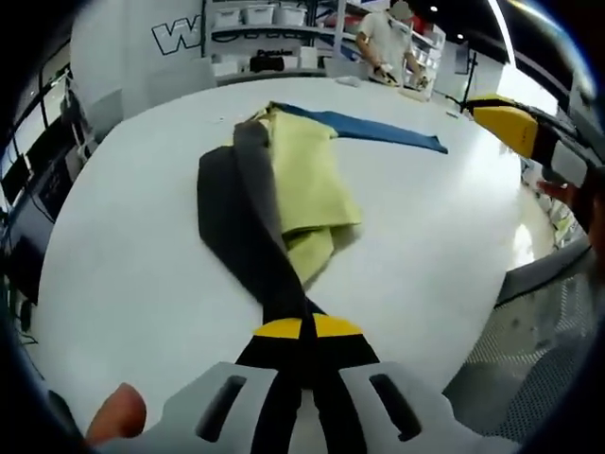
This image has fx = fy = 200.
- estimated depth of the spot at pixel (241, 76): 147.9 centimetres
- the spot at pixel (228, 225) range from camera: 17.3 centimetres
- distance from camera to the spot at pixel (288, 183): 19.3 centimetres
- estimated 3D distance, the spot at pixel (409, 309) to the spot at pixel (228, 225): 17.8 centimetres
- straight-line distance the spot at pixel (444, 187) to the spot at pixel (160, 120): 76.9 centimetres
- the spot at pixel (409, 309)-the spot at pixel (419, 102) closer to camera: the spot at pixel (409, 309)
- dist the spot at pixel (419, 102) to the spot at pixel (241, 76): 161.4 centimetres
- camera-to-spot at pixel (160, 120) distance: 44.4 centimetres
